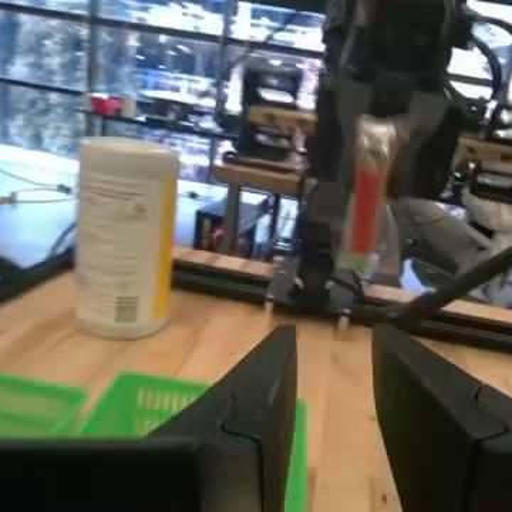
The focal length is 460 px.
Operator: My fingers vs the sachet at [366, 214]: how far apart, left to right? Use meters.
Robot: 0.022m right
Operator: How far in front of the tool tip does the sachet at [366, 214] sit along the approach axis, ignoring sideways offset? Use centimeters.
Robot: 11.9cm
